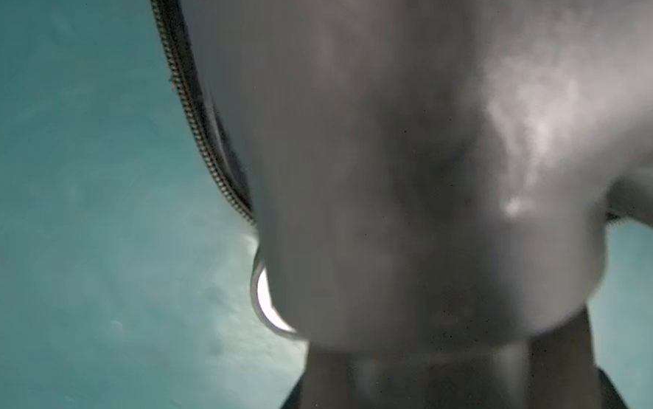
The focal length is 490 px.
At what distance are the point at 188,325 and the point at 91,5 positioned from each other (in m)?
0.16

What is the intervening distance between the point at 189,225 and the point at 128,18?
0.10 meters

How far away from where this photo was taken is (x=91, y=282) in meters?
0.30

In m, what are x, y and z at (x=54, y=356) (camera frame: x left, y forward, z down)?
(0.133, 0.313, 0.069)

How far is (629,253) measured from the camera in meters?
0.32

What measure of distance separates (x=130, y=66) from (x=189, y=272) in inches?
4.19

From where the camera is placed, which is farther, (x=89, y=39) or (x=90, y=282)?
(x=90, y=282)

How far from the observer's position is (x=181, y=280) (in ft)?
1.00

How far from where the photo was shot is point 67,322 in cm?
30.7

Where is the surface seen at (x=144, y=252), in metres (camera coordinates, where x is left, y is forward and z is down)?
(0.090, 0.297, 0.020)

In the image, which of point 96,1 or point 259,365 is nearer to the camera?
point 96,1

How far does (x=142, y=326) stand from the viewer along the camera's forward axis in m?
0.31

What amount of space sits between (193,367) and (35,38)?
179mm

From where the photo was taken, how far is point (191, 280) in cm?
30.4

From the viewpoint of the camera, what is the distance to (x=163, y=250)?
0.30m

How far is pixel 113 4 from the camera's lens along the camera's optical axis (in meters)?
0.26
